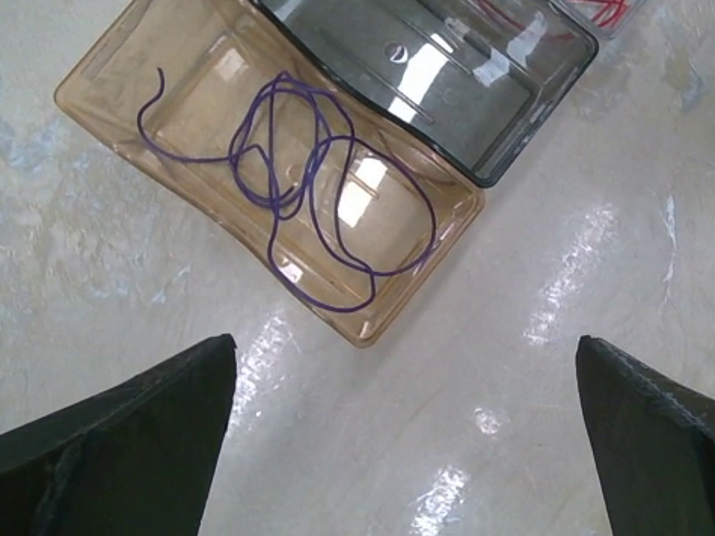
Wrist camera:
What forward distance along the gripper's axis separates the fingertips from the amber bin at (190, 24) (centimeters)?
18.1 cm
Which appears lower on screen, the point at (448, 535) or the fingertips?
the point at (448, 535)
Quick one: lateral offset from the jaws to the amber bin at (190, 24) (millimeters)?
left by 105 mm
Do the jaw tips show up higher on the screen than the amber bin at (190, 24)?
no
